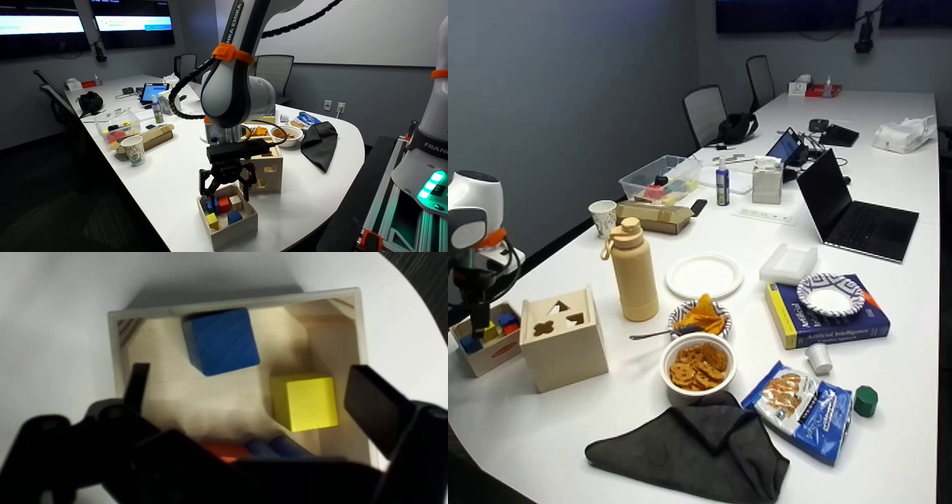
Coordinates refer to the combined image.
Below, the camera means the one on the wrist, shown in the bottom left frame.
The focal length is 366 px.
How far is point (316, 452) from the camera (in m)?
0.249
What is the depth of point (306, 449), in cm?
24.4
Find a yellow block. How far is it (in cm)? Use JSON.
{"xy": [307, 403], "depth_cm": 22.3}
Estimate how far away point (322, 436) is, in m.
0.245
